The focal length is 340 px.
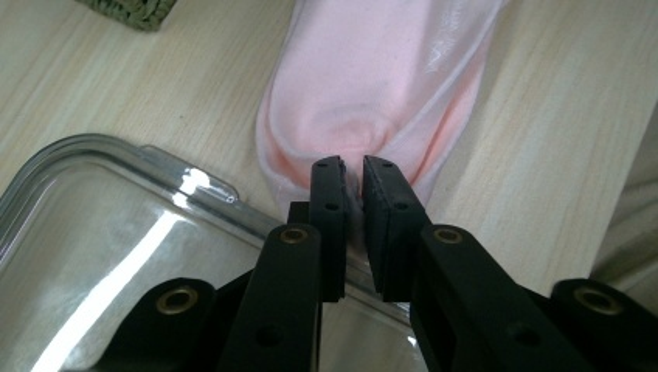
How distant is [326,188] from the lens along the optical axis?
8.8cm

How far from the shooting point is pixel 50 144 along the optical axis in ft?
0.42

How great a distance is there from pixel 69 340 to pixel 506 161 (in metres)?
0.17

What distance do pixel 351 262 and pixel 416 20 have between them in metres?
0.09

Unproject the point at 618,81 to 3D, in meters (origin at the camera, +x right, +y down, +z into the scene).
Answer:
(0.114, -0.042, 0.132)

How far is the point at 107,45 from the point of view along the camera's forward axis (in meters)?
0.14

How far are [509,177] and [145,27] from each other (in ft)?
0.51

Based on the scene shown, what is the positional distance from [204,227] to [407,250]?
0.08 meters

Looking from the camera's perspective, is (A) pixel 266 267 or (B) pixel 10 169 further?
(B) pixel 10 169

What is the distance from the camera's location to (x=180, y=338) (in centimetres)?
5.2

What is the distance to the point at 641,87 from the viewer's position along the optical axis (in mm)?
132

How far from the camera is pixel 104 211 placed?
126 mm

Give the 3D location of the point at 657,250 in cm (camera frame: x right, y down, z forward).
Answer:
(15.3, 3.0, 15.7)

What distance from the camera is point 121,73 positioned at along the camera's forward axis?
13.5cm

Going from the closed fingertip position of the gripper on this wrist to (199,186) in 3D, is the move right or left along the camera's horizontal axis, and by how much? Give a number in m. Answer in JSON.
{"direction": "left", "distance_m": 0.058}

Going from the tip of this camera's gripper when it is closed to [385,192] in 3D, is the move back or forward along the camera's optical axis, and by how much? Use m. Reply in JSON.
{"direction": "back", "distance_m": 0.028}

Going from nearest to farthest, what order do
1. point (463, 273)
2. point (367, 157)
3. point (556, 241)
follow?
point (463, 273)
point (367, 157)
point (556, 241)

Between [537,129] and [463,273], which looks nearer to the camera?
[463,273]

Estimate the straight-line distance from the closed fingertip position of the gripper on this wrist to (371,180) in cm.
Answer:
2.0

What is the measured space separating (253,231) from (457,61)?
0.307 feet

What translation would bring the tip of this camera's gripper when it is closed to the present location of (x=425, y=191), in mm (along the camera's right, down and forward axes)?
(23, 0, 4)

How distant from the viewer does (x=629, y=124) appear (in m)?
0.13

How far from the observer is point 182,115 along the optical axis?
0.432 ft

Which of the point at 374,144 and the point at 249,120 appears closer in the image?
the point at 374,144

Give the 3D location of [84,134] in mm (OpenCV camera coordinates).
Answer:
(-95, -20, 130)

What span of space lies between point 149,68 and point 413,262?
126 millimetres

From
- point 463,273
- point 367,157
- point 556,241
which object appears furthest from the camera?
point 556,241
